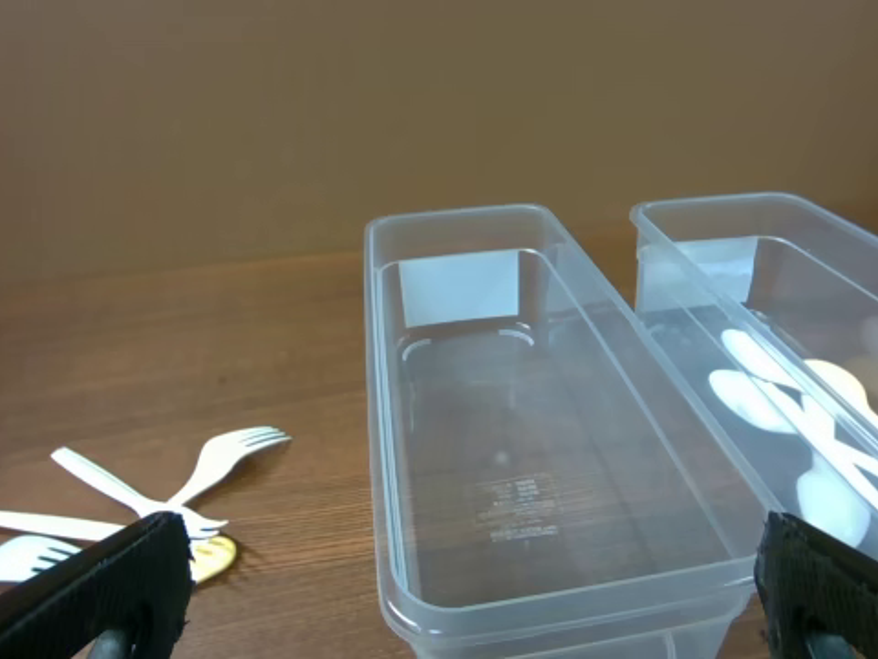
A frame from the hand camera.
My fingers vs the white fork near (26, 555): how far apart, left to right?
22.1 cm to the left
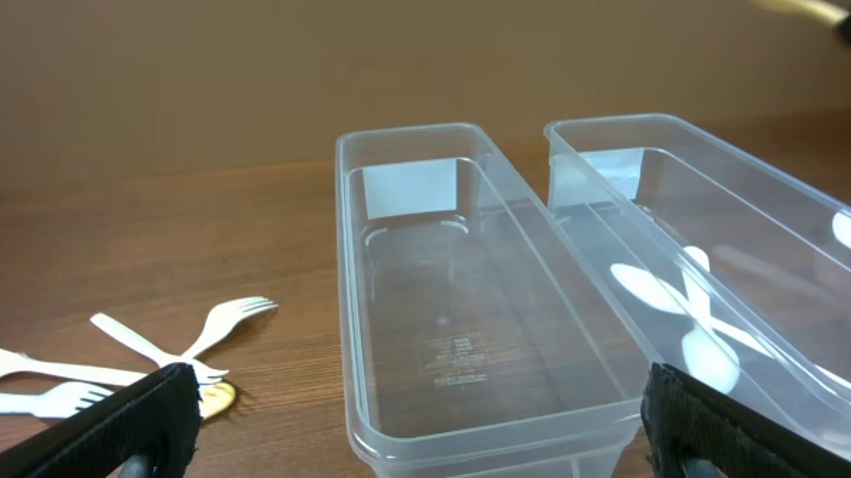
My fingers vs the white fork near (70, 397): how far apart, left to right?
22.1 cm to the left
